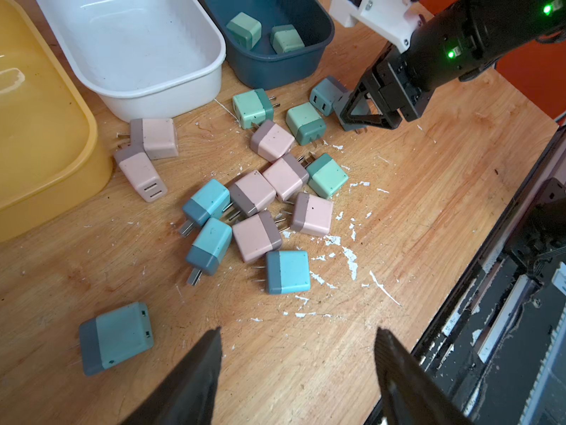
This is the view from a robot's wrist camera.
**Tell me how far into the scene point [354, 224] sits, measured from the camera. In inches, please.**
12.2in

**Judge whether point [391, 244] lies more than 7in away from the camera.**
Yes

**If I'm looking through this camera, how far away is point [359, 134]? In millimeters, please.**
362mm

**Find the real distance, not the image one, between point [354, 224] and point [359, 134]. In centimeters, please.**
14.1cm

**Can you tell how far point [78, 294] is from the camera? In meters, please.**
0.240m

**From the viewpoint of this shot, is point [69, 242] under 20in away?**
Yes

